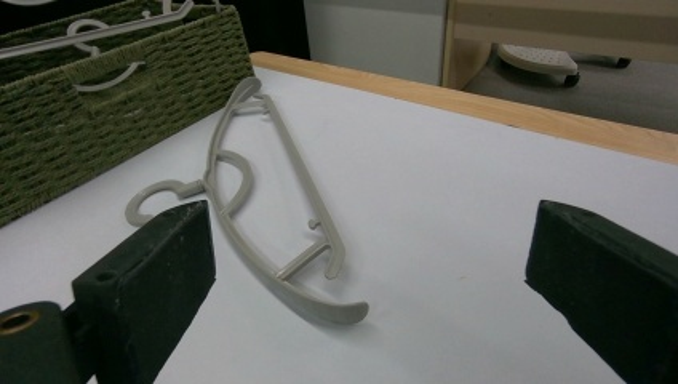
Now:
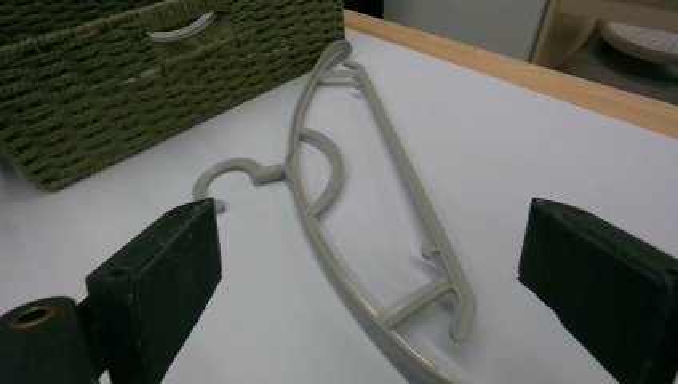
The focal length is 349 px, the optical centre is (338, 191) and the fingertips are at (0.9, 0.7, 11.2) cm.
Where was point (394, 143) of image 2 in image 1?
[292, 151]
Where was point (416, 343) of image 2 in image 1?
[303, 287]
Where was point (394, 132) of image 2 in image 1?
[293, 143]
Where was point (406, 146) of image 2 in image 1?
[304, 153]
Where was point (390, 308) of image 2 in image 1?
[284, 267]
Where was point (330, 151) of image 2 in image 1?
[241, 165]
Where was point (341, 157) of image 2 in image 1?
[250, 168]
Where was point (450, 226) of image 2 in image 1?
[334, 206]
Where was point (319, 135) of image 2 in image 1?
[233, 154]
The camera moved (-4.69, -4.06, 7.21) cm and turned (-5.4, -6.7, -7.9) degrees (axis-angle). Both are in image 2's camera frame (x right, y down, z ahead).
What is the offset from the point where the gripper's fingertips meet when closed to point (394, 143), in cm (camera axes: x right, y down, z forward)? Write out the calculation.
In image 1: (292, 151)
Lens distortion: small
Corrected for the turn = (292, 151) rotated by (5.4, 6.7, 7.9) degrees = (341, 114)
Shift in x = 341 - 394 = -53 px
Pixels from centre = 341 - 338 = 3 px
Depth = (focal length * move right - pixels from centre * move ahead) / shift = (349 * (-4.69) - 3 * 7.21) / (-53) = (-1636.81 - 21.63) / (-53) = -1658.44 / (-53) = 31.3 cm
Right of the camera = (x - centre x) * depth / focal length = (394 - 338) * 31.3 / 349 = 5.0 cm
Down from the camera = (y - centre y) * depth / focal length = (143 - 191) * 31.3 / 349 = -4.3 cm
From the fingertips = (right, down, depth) - fingertips = (5.0, -4.3, 31.3) - (0.9, 0.7, 11.2) = (4.1, -5.0, 20.1) cm
Between the fingers? no
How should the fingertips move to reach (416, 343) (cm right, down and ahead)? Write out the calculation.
In image 1: (303, 287)
Lens distortion: small
Corrected for the turn = (303, 287) rotated by (5.4, 6.7, 7.9) degrees = (334, 249)
Shift in y = 249 - 343 = -94 px
Pixels from centre = 249 - 191 = 58 px
Depth = (focal length * move down - pixels from centre * move ahead) / shift = (349 * (-4.06) - 58 * 7.21) / (-94) = (-1416.94 - 418.18) / (-94) = -1835.12 / (-94) = 19.5 cm
Right of the camera = (x - centre x) * depth / focal length = (416 - 338) * 19.5 / 349 = 4.4 cm
Down from the camera = (y - centre y) * depth / focal length = (343 - 191) * 19.5 / 349 = 8.5 cm
From the fingertips = (right, down, depth) - fingertips = (4.4, 8.5, 19.5) - (0.9, 0.7, 11.2) = (3.5, 7.8, 8.3) cm
Between the fingers? no
